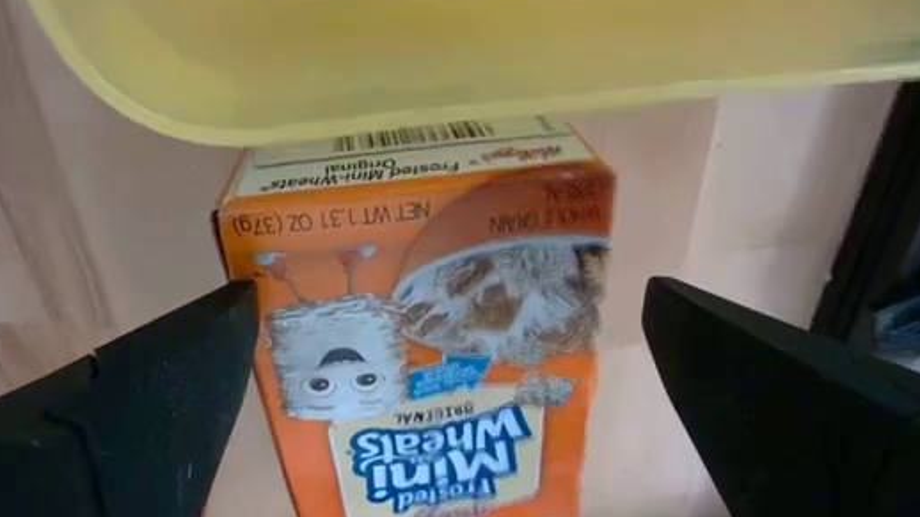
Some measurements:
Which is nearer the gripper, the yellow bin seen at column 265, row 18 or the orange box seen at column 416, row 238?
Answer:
closer: the orange box
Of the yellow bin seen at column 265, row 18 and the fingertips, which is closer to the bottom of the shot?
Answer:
the fingertips
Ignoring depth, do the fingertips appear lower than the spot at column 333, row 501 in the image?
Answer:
no
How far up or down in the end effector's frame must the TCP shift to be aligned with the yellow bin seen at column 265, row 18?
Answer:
2.0 inches up
